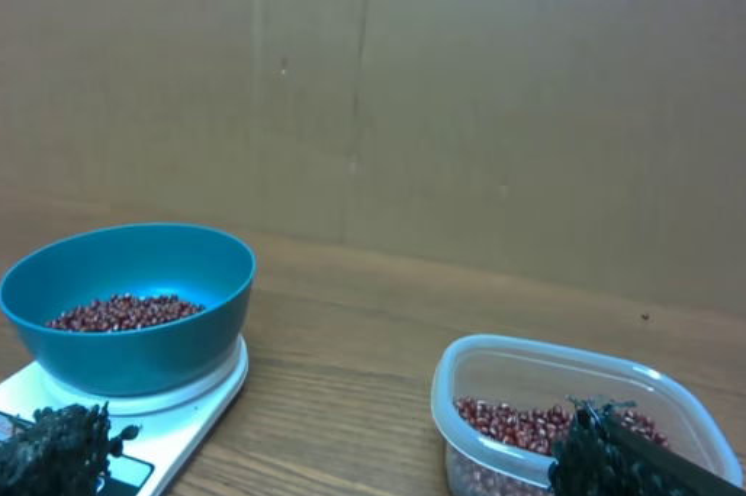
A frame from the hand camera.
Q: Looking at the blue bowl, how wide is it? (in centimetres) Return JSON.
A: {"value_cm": 15.1}
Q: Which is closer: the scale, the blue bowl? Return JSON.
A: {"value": "scale"}
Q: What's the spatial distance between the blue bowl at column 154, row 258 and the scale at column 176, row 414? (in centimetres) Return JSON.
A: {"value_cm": 14.9}
